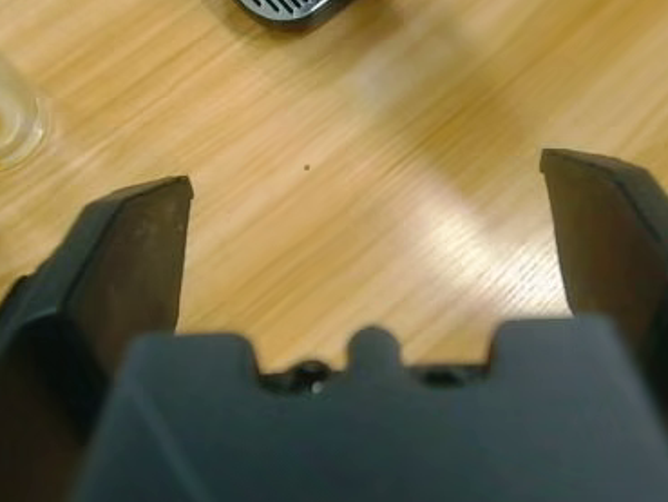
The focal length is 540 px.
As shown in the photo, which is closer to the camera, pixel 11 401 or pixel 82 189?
pixel 11 401

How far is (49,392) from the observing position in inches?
3.14

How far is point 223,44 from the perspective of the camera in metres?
0.337

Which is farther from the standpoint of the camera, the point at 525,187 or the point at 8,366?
the point at 525,187

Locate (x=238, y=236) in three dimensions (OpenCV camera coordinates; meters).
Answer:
(-0.057, -0.009, 0.323)

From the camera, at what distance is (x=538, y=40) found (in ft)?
1.145

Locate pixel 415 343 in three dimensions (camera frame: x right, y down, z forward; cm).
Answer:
(4.8, 5.5, 32.0)

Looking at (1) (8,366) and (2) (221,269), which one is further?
(2) (221,269)

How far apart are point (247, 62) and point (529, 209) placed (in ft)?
0.662

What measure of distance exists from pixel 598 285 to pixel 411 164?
0.794 feet

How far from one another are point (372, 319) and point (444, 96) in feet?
0.493

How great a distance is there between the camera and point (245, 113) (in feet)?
1.091

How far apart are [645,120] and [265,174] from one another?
25.4 cm

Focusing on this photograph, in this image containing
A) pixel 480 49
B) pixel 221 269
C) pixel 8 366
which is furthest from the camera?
pixel 480 49

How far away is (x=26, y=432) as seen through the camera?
2.94 inches

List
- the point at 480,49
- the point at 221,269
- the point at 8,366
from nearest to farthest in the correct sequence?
the point at 8,366, the point at 221,269, the point at 480,49

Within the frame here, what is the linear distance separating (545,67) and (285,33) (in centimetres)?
17.4

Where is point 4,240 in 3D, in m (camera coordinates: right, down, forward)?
(-0.188, -0.007, 0.315)

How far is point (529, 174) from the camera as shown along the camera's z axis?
1.104ft

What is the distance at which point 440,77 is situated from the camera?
13.47 inches

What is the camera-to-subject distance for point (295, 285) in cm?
32.0

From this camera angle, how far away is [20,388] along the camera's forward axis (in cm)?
7.4

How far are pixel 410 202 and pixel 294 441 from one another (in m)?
0.290
